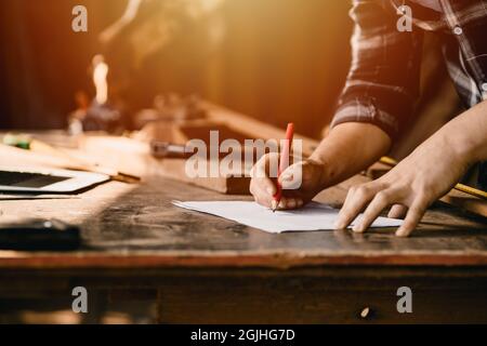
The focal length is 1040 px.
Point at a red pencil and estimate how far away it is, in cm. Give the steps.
Position in the image: (284, 163)
Opposite edges: (274, 211), (291, 122)
Size in pixels = √((291 − 274)² + (211 − 122)²) = 91 px
Physical size ≈ 12.7 cm
Distance = focal length × physical size ÷ size in pixels = 1040 × 12.7 ÷ 91 = 145.1 cm
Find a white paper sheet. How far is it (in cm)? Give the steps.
Position in the image: (278, 218)
Opposite edges: (174, 203), (399, 225)
Size in pixels = √((399 − 174)² + (225 − 203)²) = 226 px
Physical size ≈ 30.8 cm
Distance = focal length × physical size ÷ size in pixels = 1040 × 30.8 ÷ 226 = 141.7 cm
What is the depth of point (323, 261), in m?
1.183
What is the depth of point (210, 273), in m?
1.182
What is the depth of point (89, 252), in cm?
116.6
